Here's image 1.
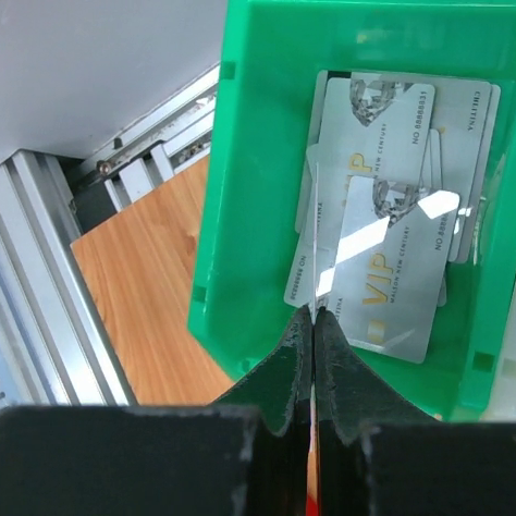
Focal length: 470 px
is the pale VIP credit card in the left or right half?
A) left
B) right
B
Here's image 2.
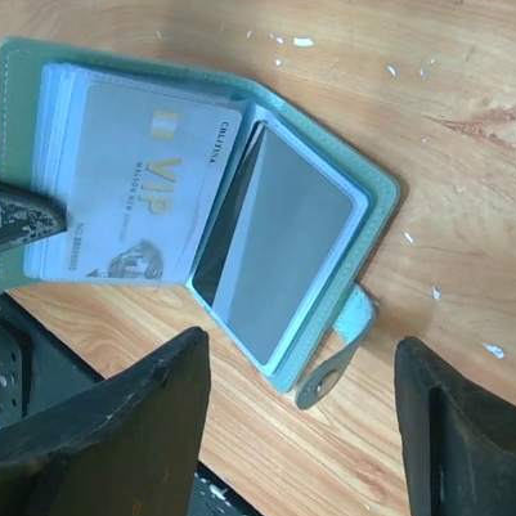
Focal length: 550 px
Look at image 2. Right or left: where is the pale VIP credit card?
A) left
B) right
A
